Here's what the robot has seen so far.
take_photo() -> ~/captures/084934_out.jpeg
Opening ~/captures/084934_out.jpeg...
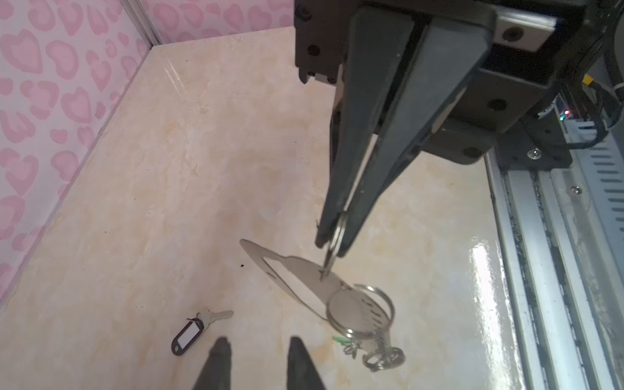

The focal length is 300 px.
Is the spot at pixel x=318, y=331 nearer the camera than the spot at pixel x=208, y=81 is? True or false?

true

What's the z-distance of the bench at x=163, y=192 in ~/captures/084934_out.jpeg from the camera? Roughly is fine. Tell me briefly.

About 487 millimeters from the camera.

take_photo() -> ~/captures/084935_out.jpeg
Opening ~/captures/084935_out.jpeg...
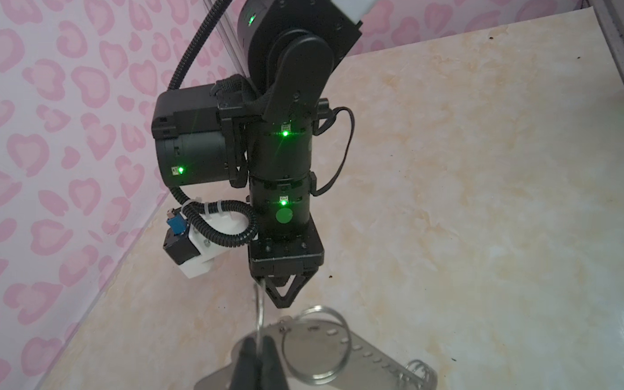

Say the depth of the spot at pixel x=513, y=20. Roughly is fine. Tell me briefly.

Close to 676 millimeters.

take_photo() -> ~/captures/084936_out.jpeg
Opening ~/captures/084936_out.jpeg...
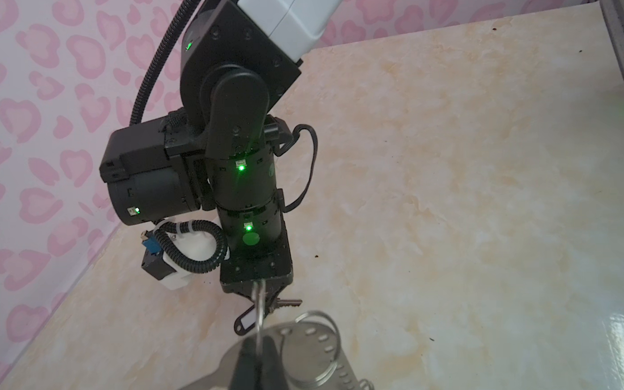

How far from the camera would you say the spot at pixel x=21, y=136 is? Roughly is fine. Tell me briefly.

Looks like 400 millimeters.

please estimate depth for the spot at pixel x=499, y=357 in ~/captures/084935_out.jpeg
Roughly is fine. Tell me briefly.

312 millimeters, roughly.

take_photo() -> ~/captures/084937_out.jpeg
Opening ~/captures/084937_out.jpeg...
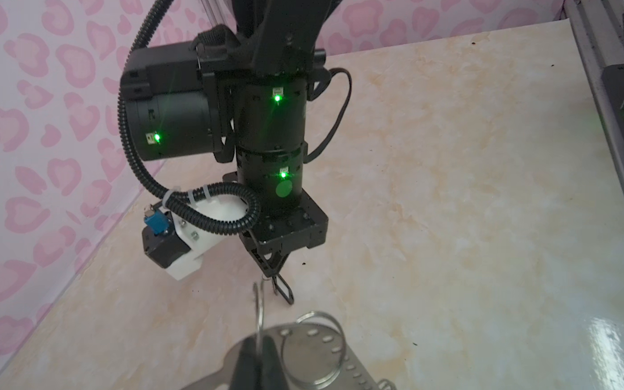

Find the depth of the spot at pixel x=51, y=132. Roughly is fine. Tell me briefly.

Looks like 448 millimeters.

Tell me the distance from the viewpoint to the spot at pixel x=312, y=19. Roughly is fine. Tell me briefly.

The camera is 162 millimeters from the spot at pixel x=312, y=19.

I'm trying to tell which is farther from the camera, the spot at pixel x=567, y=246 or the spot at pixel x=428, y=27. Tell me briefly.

That's the spot at pixel x=428, y=27.

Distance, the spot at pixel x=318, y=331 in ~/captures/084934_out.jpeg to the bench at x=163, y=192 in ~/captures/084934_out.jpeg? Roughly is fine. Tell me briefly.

It's about 329 millimeters.

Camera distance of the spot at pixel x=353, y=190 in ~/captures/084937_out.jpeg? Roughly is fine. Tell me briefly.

Looks like 457 millimeters.

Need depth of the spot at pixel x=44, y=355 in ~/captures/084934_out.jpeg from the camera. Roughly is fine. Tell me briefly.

Somewhere near 372 millimeters.

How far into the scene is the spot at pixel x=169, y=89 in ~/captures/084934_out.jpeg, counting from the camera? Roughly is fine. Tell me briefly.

Around 632 millimeters.

